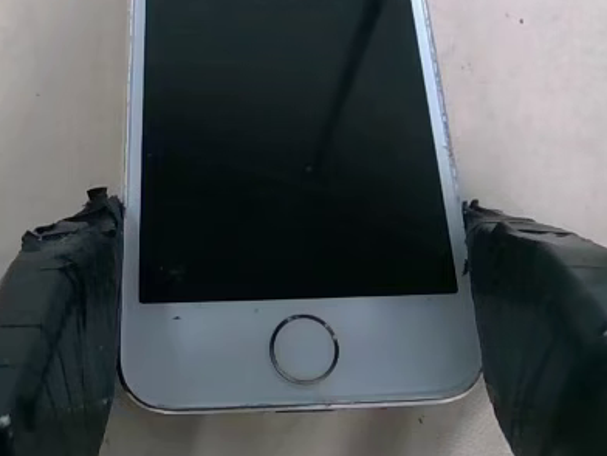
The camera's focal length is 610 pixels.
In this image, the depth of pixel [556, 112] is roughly 0.117 meters.
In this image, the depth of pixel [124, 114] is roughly 0.106 meters.
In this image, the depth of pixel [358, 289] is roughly 0.097 meters.
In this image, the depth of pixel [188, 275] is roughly 0.094 meters.
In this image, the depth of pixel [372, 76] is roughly 0.109 meters.
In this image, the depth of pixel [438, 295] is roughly 0.099 meters.
